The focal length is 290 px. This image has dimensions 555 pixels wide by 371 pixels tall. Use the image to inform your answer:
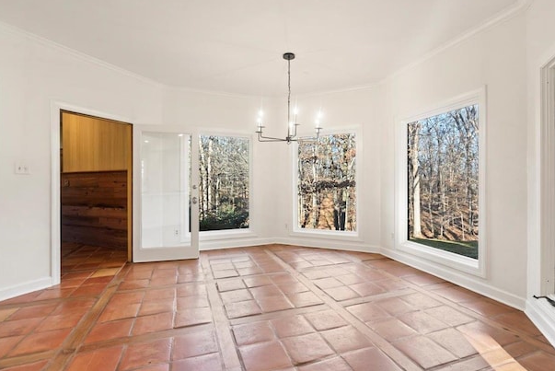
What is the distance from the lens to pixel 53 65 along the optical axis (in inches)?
127

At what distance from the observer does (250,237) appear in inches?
202

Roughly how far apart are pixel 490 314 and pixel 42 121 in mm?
4618

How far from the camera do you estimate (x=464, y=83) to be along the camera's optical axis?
9.85 ft

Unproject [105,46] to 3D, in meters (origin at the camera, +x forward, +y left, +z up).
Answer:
(3.26, 1.88, 1.52)

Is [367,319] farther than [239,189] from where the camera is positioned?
No

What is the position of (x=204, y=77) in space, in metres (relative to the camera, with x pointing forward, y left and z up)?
(4.23, 1.03, 1.54)

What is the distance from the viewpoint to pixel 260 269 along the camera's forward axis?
376 cm

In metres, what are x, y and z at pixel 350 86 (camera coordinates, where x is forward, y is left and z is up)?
(4.55, -1.13, 1.54)

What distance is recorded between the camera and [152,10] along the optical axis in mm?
2578

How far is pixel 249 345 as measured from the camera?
2022 mm

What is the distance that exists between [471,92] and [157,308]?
11.9ft

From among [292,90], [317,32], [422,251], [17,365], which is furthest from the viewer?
[292,90]

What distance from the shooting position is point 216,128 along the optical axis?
16.1 ft

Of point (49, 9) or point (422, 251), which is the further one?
point (422, 251)

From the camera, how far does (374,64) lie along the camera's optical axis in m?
3.76

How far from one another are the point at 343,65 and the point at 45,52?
11.0 ft

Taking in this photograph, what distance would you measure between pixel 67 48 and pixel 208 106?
1.96m

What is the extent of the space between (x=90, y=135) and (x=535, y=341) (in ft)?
19.6

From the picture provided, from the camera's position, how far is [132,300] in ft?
9.20

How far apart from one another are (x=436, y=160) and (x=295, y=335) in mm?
2748

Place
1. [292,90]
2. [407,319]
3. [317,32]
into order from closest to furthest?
[407,319] < [317,32] < [292,90]

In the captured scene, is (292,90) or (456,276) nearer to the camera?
(456,276)
